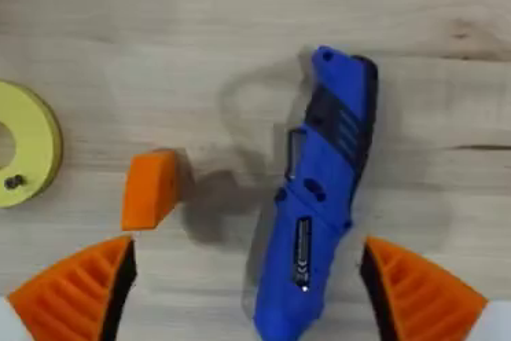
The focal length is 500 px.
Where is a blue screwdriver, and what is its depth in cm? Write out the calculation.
Pixel: (319, 246)
Edge pixels: (275, 200), (351, 219)
Size in the image = √((351 - 275)² + (219 - 200)²) = 78 px
Physical size ≈ 5.2 cm
Distance = focal length × physical size / size in the image = 500 × 5.2 / 78 = 33.3 cm
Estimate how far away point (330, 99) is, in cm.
32.1
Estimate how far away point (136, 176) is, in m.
0.306
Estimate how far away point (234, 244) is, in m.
0.378
